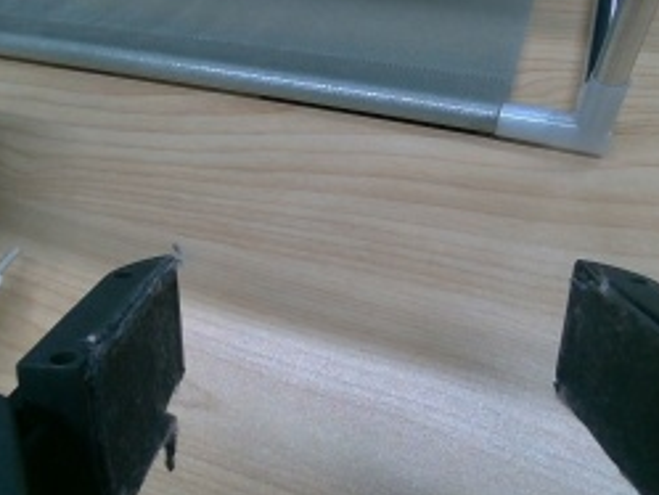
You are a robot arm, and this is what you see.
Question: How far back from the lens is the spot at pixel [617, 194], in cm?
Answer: Roughly 18.1 cm from the viewpoint.

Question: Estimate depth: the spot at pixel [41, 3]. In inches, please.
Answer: I'd say 10.9 in.

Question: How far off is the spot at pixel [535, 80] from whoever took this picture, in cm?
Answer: Around 21.8 cm.

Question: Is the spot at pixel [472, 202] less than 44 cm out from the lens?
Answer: yes

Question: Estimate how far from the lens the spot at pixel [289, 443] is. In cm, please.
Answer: Depth: 13.8 cm.

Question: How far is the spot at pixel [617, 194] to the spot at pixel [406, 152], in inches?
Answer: About 2.7 in.

